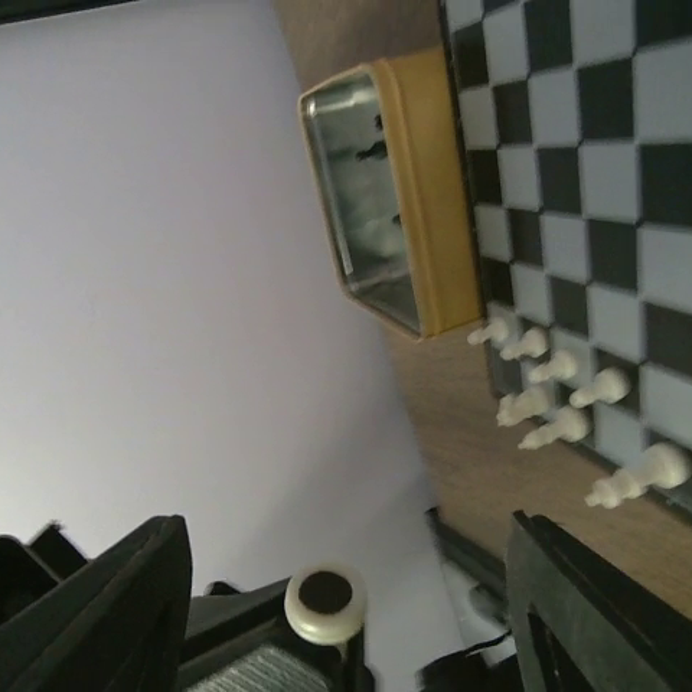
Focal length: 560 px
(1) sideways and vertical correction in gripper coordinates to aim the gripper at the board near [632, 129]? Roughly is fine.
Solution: Move 0.11 m right and 0.06 m up.
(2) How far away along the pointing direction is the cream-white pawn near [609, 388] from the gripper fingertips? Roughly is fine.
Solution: Roughly 0.17 m.
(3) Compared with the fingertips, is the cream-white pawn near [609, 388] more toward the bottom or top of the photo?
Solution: The cream-white pawn near [609, 388] is nearer the top of the photo than the fingertips.
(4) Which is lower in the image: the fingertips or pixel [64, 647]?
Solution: Pixel [64, 647] is lower in the image.
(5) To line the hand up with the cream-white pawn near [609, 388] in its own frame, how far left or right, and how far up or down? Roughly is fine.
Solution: You'd move 0.13 m right and 0.06 m down.
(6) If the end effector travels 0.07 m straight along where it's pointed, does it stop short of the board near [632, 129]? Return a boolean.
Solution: True
